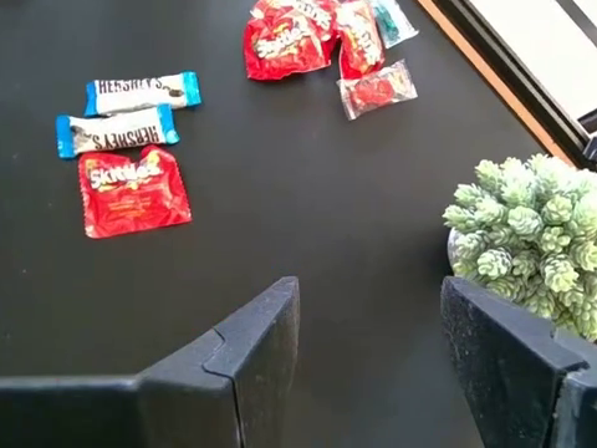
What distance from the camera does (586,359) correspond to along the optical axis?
2.29 inches

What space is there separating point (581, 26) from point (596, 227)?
1.818 m

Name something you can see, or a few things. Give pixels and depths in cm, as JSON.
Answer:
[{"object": "spiky plant", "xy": [551, 243], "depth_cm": 25.6}]

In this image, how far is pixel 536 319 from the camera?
74 millimetres

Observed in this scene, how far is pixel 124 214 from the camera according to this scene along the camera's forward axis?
0.347 m

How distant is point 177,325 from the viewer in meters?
0.340

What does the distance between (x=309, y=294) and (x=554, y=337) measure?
0.296 meters

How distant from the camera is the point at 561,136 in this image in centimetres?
41.2

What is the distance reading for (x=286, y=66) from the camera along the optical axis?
1.261ft

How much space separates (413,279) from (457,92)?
20.6 centimetres

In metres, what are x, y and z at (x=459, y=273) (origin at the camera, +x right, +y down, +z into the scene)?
(0.124, 0.038, 0.299)

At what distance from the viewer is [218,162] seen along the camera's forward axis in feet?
1.214

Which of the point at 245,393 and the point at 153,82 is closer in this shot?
the point at 245,393

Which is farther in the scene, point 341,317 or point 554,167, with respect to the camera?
point 341,317

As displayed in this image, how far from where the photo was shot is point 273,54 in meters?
0.381

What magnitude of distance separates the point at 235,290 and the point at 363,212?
0.136m

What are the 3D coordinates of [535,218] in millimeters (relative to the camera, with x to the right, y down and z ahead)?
(164, -4, 264)

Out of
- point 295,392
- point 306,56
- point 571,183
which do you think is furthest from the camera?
point 306,56
